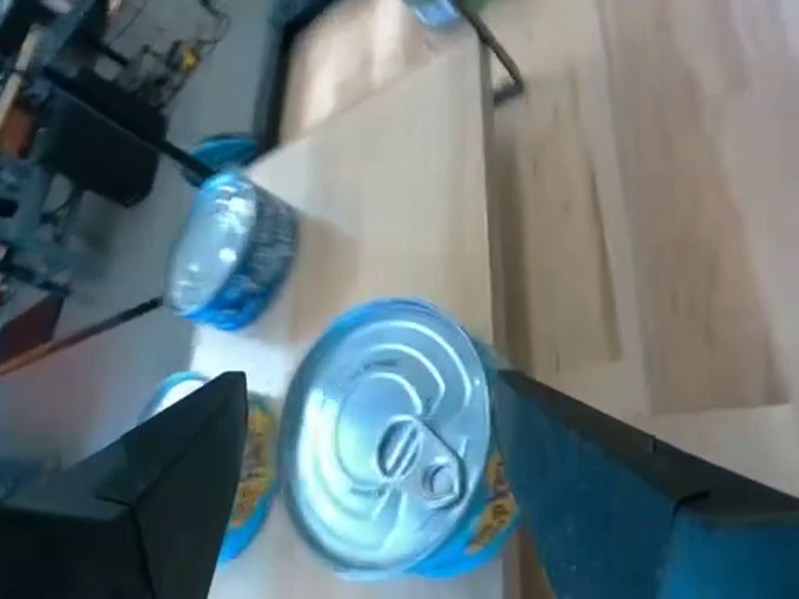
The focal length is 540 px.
<question>How far is the blue-label tin near x=253, y=493 from the end effector fingertips? A rough figure will do.</question>
<answer>14 cm</answer>
<question>How far is the can near x=235, y=248 from the end effector fingertips? A rough figure will do.</question>
<answer>18 cm</answer>
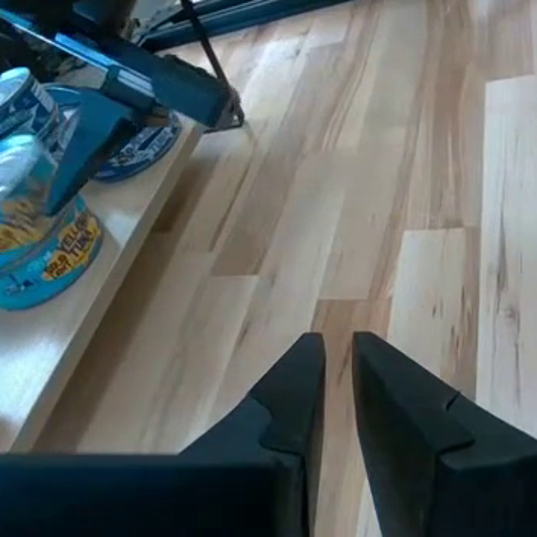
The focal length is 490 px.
<question>How far is the blue tin near x=43, y=273 from the end effector fingertips? A rough figure will do.</question>
<answer>23 cm</answer>
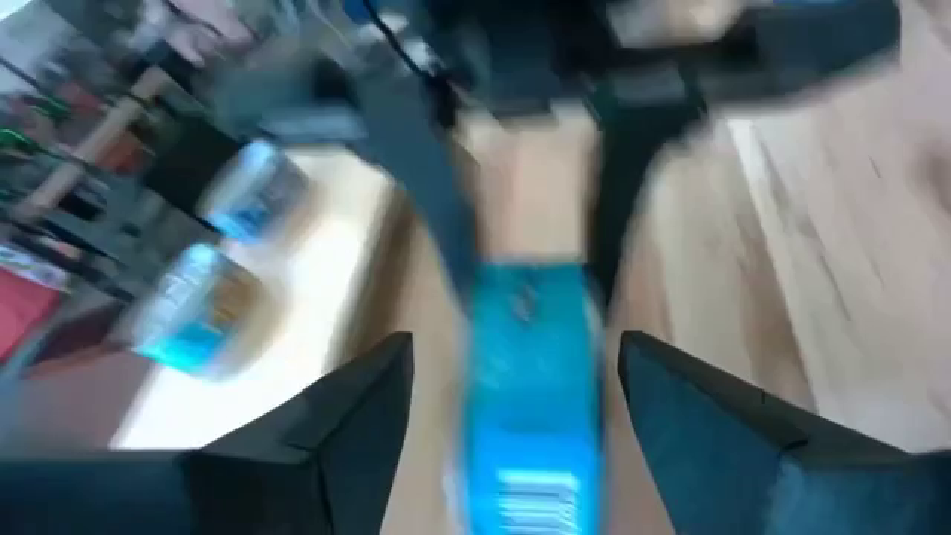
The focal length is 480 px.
<question>How far is the blue tin near x=532, y=358 from the end effector fingertips? A rough figure will do.</question>
<answer>2 cm</answer>
